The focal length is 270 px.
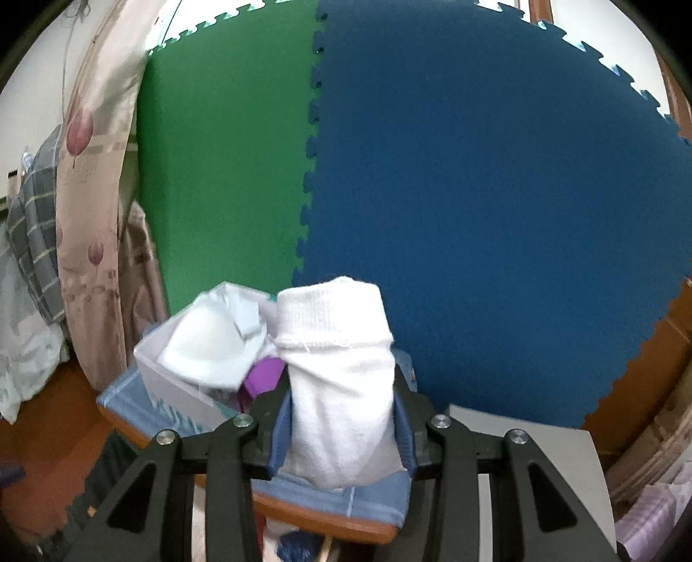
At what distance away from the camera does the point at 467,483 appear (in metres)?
0.050

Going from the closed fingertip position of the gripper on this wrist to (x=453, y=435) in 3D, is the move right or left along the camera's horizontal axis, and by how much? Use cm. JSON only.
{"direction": "right", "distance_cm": 3.3}

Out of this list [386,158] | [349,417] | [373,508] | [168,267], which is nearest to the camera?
[349,417]

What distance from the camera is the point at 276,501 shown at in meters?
0.243

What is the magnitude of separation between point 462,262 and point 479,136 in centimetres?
24.9

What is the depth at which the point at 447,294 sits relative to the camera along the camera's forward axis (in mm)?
522

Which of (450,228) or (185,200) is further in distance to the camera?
(185,200)

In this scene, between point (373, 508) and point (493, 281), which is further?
point (493, 281)

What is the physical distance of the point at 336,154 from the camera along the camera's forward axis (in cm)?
46.1

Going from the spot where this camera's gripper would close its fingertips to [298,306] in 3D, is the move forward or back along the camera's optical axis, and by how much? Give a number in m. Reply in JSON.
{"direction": "back", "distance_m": 0.023}

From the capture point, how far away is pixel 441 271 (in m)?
0.506

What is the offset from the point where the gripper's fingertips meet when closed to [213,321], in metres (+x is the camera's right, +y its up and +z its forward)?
(-0.177, 0.005, 0.207)

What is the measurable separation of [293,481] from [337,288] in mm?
286

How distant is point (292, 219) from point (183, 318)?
0.332 meters

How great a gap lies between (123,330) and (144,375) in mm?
509

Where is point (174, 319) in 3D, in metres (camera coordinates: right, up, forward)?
(-0.233, -0.030, 0.318)

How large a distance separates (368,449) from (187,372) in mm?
277

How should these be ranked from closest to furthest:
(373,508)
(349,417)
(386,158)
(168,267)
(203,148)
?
1. (349,417)
2. (373,508)
3. (386,158)
4. (203,148)
5. (168,267)

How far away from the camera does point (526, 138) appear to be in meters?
0.321

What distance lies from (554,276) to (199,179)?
34.73 inches

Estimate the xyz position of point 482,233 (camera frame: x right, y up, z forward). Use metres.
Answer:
(0.269, 0.124, 0.447)

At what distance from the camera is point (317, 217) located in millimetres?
535

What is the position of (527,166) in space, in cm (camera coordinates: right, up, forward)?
(33.7, 24.0, 35.1)

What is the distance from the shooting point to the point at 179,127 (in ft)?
1.701

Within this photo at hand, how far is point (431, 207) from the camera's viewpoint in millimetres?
457

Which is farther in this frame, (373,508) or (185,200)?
(185,200)

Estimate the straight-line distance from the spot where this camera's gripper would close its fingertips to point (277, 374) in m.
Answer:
0.227
